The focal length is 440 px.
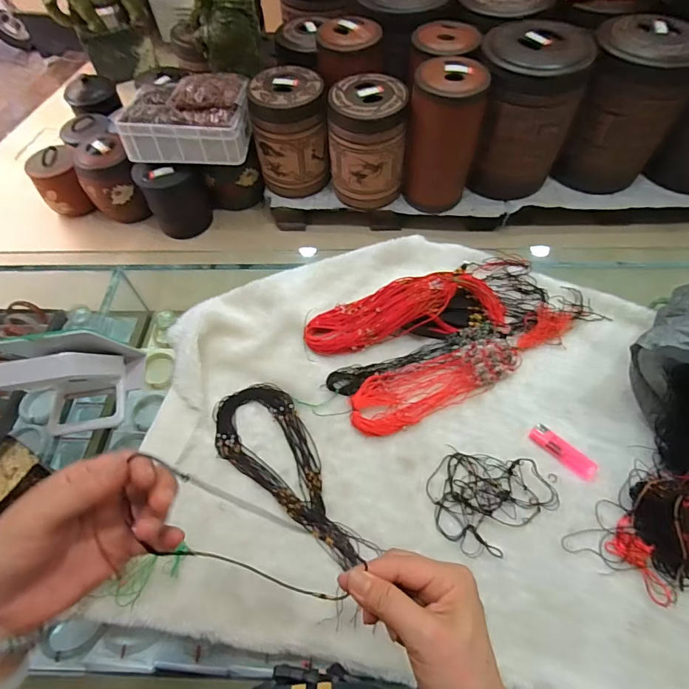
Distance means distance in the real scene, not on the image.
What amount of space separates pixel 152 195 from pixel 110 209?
24.0 cm

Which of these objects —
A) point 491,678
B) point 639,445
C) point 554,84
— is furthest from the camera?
point 554,84

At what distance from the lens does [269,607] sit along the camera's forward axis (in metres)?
0.455

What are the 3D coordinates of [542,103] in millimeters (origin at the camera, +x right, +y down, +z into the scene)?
(674, -823, 1486)

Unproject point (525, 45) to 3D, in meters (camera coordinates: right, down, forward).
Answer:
(0.599, -0.991, 1.445)

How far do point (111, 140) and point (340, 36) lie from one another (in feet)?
3.446

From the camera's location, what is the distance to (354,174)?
5.546ft

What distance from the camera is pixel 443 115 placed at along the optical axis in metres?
1.528

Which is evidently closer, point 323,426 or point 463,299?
point 323,426

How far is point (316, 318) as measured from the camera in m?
0.617

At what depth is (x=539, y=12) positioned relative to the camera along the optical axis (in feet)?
5.148

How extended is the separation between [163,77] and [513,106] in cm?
172.8

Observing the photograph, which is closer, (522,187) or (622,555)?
(622,555)

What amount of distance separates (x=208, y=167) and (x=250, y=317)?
143.1 centimetres

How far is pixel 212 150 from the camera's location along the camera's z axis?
1666 mm

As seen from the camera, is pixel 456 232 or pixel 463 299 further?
pixel 456 232

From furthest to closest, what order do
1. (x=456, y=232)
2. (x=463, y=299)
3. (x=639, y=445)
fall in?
(x=456, y=232) > (x=463, y=299) > (x=639, y=445)

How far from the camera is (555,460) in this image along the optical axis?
51.8 centimetres

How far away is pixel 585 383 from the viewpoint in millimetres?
577

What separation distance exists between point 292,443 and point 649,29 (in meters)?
1.818

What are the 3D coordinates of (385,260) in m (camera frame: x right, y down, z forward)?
(0.064, -0.131, 0.681)

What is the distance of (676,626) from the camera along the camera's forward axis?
434 millimetres

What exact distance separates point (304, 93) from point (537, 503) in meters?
1.558
